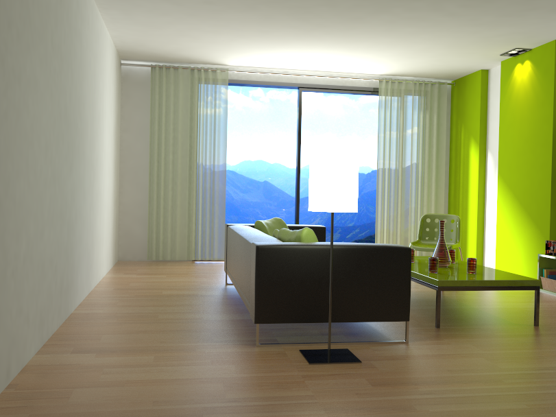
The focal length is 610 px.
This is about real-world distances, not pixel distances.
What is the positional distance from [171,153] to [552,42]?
476cm

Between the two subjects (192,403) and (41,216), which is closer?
(192,403)

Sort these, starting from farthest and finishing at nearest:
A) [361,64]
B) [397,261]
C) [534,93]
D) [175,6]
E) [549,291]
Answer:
[361,64], [534,93], [549,291], [175,6], [397,261]

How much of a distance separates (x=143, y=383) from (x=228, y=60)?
554cm

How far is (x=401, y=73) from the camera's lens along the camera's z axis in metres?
8.34

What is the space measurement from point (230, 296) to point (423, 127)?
4.41 m

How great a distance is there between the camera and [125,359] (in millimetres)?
3427

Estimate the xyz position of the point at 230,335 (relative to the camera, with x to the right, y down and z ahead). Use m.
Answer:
(-0.32, 0.84, 4.04)

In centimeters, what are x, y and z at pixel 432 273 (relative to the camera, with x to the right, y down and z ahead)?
(120, 51, 471)

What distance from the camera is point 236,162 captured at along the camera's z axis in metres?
14.5

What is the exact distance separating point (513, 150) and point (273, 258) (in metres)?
4.51

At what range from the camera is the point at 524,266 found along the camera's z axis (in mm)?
6856

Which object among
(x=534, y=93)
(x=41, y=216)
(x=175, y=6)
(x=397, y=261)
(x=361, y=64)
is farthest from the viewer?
(x=361, y=64)

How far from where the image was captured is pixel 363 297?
3.82 meters

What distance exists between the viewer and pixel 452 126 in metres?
8.73

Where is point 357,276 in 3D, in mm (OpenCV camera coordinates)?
(500, 424, 3811)

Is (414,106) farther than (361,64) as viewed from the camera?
Yes

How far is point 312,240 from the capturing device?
4.05 m

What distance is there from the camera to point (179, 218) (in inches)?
319

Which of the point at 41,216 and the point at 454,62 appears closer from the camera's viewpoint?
the point at 41,216

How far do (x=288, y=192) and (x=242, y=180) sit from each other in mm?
1165

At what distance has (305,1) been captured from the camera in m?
5.31

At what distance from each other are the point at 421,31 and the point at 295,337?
368 cm
